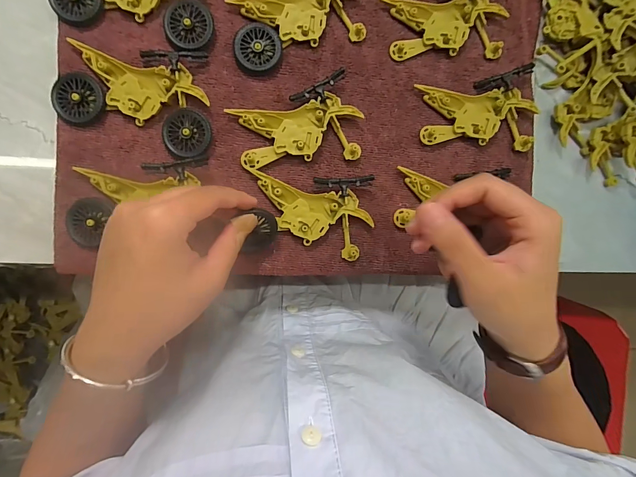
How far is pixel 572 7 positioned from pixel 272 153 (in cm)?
28.5

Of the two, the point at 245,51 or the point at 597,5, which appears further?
the point at 597,5

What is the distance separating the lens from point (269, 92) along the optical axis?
0.915 feet

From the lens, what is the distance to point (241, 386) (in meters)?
0.227

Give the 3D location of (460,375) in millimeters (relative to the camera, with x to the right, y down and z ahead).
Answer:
(153, 147, 367)

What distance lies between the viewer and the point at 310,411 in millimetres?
203

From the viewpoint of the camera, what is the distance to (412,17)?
0.282 meters

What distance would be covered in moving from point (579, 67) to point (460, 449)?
32.7 centimetres

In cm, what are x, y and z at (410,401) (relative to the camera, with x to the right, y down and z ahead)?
(5.6, 9.8, 20.6)

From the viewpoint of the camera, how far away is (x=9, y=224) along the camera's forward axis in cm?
26.3

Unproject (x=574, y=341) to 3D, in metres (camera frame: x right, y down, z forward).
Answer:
(0.478, 0.191, 0.636)

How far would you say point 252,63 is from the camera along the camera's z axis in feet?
0.891

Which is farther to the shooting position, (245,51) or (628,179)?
(628,179)

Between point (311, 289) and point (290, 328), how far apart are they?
7.1 centimetres

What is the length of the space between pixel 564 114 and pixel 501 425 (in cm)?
26.3

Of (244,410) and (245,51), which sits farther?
(245,51)

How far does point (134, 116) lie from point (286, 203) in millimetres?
133

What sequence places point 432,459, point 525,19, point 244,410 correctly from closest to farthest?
point 432,459 < point 244,410 < point 525,19

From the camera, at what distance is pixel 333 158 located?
285 mm

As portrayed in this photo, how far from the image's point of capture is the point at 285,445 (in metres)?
0.186

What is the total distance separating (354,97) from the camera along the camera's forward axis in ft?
0.939

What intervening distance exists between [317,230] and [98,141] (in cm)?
18.3

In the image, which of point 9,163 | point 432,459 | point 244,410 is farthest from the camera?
point 9,163
